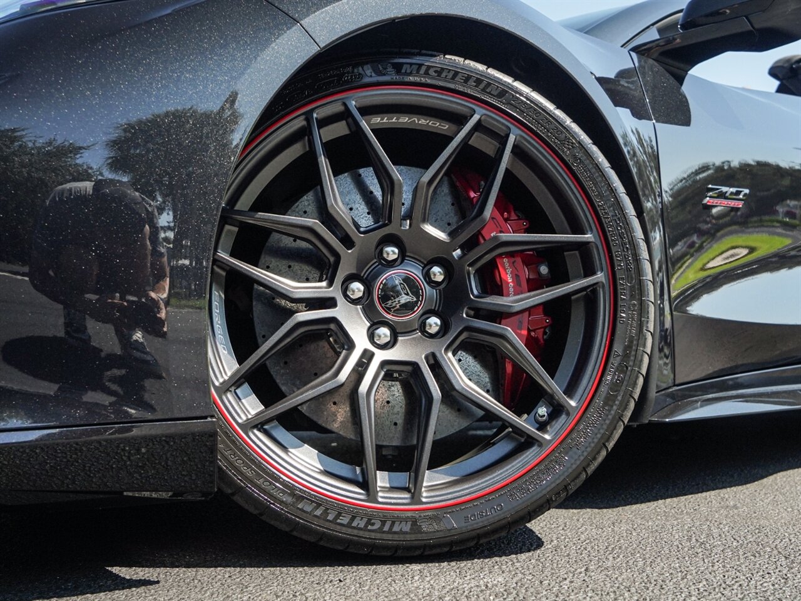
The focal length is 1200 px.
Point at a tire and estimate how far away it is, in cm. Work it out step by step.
Pixel: (586, 354)
Endpoints: (370, 549), (522, 85)
Size in pixels = sqrt((522 - 370)**2 + (549 - 85)**2) = 488 px
Actual size ~ 64.0 cm
Depth = focal length * actual size / size in pixels = 1200 * 64.0 / 488 = 157.4 cm
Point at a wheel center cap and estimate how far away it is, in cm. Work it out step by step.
Pixel: (400, 294)
Endpoints: (381, 277), (419, 312)
Size in pixels = sqrt((419 - 381)**2 + (312 - 277)**2) = 52 px
Actual size ~ 6.6 cm
Depth = focal length * actual size / size in pixels = 1200 * 6.6 / 52 = 152.3 cm
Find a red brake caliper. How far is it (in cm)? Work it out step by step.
Pixel: (512, 283)
Endpoints: (475, 174), (524, 391)
Size in pixels = sqrt((524 - 475)**2 + (391 - 174)**2) = 222 px
Actual size ~ 31.0 cm
Depth = focal length * actual size / size in pixels = 1200 * 31.0 / 222 = 167.6 cm
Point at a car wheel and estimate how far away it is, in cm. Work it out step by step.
Pixel: (421, 306)
Endpoints: (385, 551), (457, 62)
Size in pixels = sqrt((457 - 385)**2 + (551 - 62)**2) = 494 px
Actual size ~ 65.2 cm
Depth = focal length * actual size / size in pixels = 1200 * 65.2 / 494 = 158.4 cm
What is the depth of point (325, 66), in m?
1.516
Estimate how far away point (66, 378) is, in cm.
135.3
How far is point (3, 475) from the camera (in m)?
1.331
